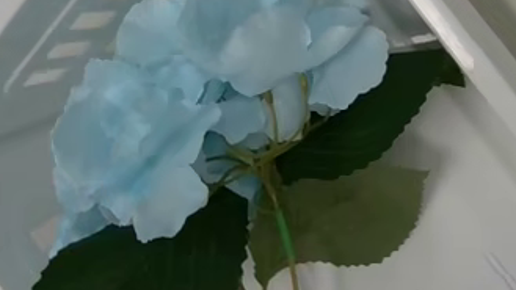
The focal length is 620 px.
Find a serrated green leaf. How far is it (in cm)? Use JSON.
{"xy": [366, 130], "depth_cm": 26.8}
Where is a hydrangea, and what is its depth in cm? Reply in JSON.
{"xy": [138, 134], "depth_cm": 23.6}
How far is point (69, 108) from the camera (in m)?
0.25
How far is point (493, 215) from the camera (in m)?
0.31
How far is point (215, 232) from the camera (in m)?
0.26
